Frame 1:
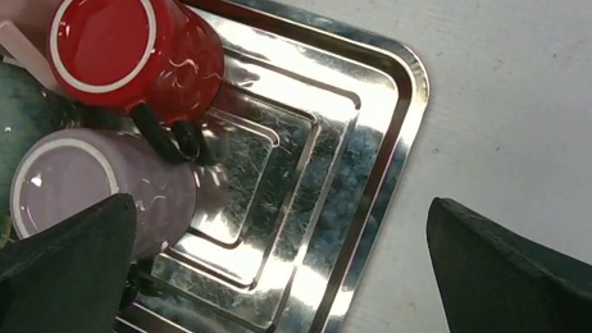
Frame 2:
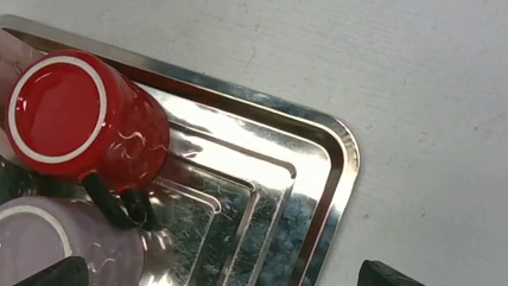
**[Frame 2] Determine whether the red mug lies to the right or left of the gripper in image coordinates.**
left

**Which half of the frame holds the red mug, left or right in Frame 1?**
left

